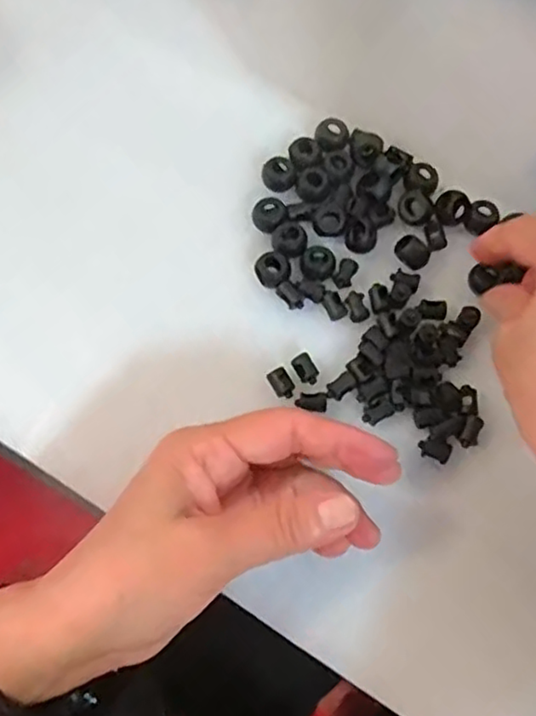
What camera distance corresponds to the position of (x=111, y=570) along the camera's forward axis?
228 millimetres

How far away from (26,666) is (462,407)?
0.209m

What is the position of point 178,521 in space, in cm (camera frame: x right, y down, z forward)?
(-3.2, 5.8, 23.3)

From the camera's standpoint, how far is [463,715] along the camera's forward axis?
0.272 m

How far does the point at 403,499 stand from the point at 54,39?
306mm

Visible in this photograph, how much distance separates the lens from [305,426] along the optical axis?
25.7cm

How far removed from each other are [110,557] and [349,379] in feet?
0.446

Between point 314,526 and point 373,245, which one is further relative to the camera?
point 373,245

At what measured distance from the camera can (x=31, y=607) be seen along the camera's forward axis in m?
0.234

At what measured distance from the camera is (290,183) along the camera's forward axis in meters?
0.342

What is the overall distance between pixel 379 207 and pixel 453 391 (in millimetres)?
101

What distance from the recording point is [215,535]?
9.17 inches

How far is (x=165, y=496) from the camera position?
238 mm

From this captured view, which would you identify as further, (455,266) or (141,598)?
(455,266)

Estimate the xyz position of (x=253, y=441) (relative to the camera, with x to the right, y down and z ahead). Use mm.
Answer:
(-5, 33, 256)

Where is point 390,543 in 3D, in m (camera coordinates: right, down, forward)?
(0.055, 0.083, 0.290)

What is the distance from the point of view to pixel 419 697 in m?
0.277

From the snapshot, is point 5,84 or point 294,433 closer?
point 294,433

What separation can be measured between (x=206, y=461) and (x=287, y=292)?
108 millimetres

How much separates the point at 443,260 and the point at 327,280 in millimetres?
62

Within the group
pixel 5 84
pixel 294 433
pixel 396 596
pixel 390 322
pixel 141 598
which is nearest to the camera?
pixel 141 598

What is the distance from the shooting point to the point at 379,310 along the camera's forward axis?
320mm

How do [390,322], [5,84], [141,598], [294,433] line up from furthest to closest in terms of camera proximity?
[5,84] > [390,322] > [294,433] > [141,598]
